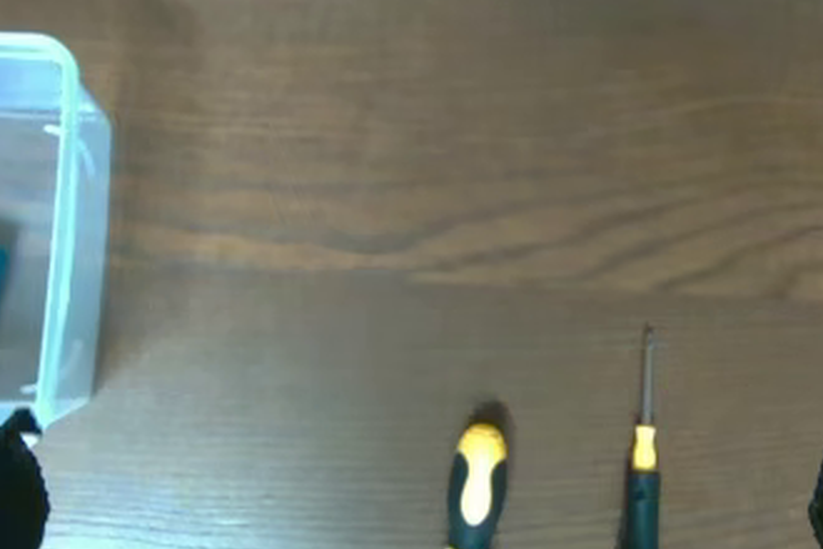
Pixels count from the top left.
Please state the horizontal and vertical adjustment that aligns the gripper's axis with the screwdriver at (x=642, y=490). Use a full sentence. Aligning the claw with the screwdriver at (x=642, y=490) in the gripper's own frame takes 11.7 centimeters to the right and 25.3 centimeters down.
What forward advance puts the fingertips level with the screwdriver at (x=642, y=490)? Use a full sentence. Measured along the approach axis, the fingertips are short of the screwdriver at (x=642, y=490) by 25.8 centimeters.
